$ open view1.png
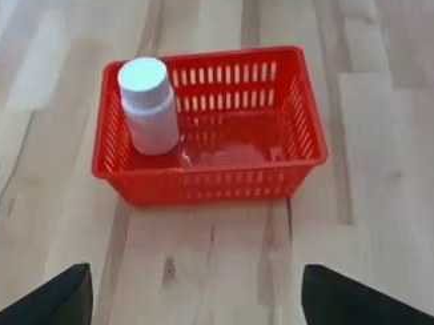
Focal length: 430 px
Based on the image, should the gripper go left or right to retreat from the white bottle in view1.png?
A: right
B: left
A
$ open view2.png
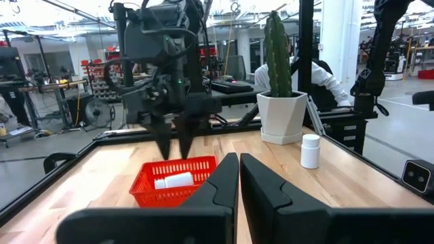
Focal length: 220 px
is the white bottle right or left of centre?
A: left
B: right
B
